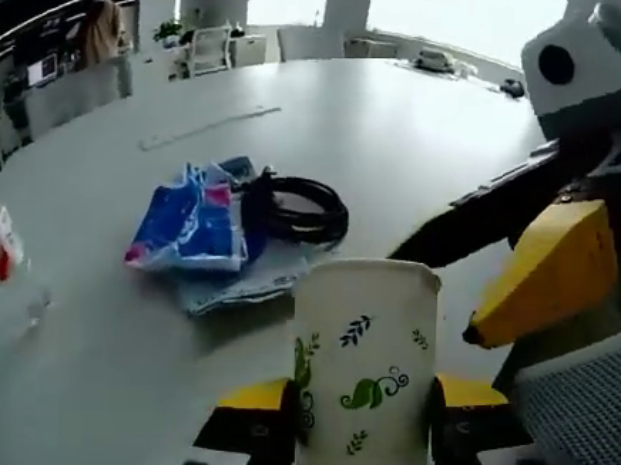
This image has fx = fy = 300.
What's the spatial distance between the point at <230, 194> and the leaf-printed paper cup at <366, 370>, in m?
roughly 0.26 meters
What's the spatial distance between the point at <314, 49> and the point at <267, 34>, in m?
roughly 2.53 meters
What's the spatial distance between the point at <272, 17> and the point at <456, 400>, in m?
roughly 4.24 meters
